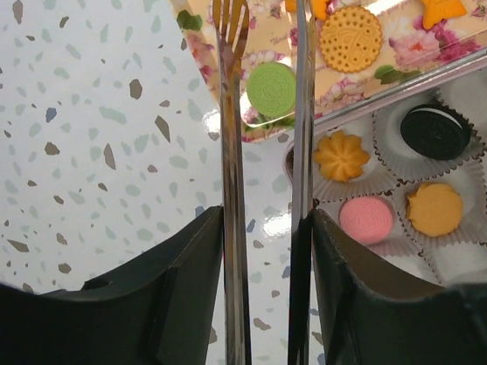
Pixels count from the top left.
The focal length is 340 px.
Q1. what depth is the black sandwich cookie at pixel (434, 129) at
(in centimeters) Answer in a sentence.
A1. The camera is separated from the black sandwich cookie at pixel (434, 129) by 23.6 cm.

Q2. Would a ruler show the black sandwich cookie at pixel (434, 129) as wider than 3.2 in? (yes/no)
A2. no

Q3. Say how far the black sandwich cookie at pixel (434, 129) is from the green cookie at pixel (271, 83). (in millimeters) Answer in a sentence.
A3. The segment joining the black sandwich cookie at pixel (434, 129) and the green cookie at pixel (271, 83) has a length of 130 mm.

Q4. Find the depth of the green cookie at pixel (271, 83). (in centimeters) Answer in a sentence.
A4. The camera sees the green cookie at pixel (271, 83) at a depth of 28.0 cm.

